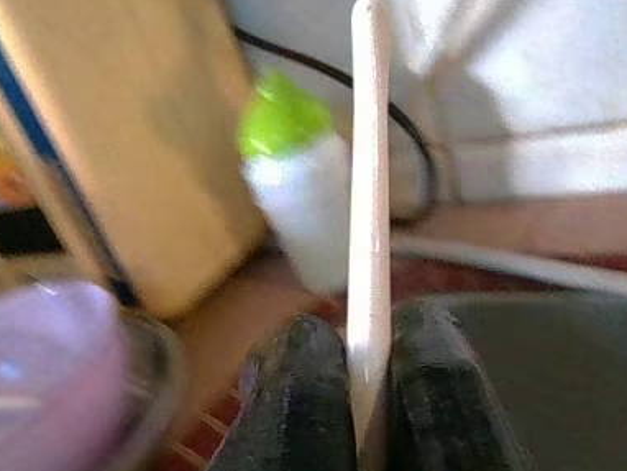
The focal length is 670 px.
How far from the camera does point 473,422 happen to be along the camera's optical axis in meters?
0.065

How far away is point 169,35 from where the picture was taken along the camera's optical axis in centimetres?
34.8

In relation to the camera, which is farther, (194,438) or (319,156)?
(319,156)

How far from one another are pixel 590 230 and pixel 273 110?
16.4 cm

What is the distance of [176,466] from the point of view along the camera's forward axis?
264 mm

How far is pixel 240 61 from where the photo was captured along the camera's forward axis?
0.405m

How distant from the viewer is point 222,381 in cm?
30.5

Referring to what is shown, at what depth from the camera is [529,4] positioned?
0.328m

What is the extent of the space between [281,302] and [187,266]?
54mm

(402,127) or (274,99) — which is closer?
(274,99)

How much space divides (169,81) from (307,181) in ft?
0.308

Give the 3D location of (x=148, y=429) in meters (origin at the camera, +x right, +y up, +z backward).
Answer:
(-0.061, -0.071, -0.235)

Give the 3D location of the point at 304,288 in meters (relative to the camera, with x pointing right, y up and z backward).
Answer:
(-0.006, -0.029, -0.363)

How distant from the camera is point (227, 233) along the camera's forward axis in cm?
37.0

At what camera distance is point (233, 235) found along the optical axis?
375 millimetres

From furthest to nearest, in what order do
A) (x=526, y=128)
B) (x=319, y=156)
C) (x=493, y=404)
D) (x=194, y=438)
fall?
(x=526, y=128) → (x=319, y=156) → (x=194, y=438) → (x=493, y=404)

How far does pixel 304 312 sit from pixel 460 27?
16.7cm

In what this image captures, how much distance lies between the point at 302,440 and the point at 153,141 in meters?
0.289

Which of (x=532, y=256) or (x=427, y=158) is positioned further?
(x=427, y=158)

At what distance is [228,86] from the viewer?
15.26 inches

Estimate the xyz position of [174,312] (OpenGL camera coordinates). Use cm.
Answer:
(-7.3, -4.1, -34.2)

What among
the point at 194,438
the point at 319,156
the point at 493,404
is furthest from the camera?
the point at 319,156

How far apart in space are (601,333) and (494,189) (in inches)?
4.71
